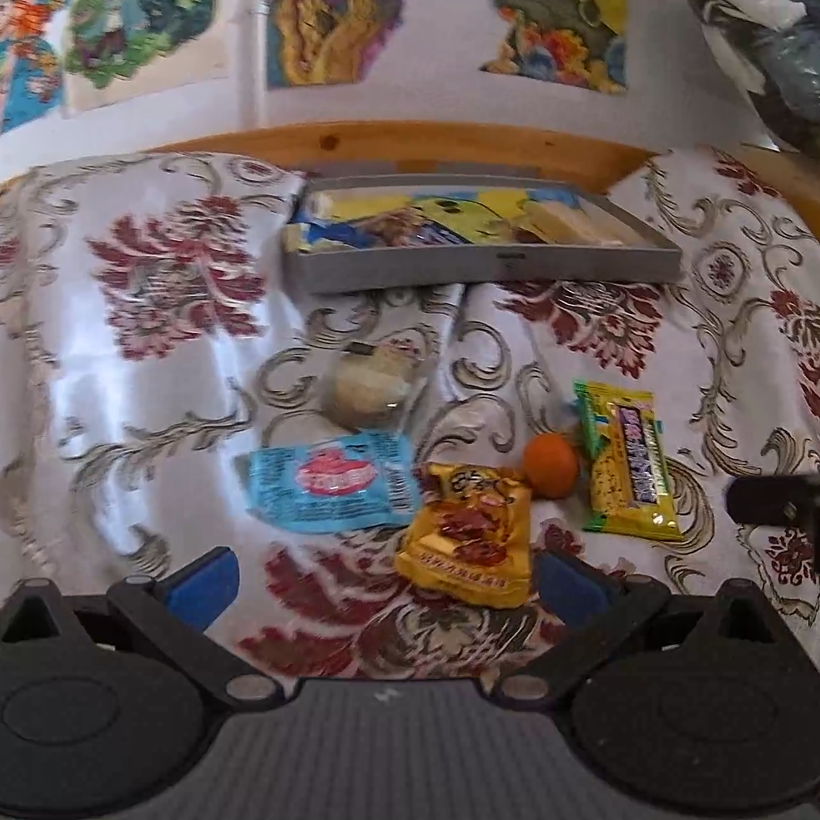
Which of the two gets the larger horizontal pixel coordinate, the small orange at x=547, y=459 or the light-blue packet at x=351, y=482?
the small orange
To retreat from the patterned cloth at x=85, y=360, should a gripper at the image's centre head left or right in the picture?
right
Is the patterned cloth at x=85, y=360 farther from the right or left edge of the photo?
right
Is the horizontal gap from the small orange at x=547, y=459 to the right edge bigger than half the image width?
no
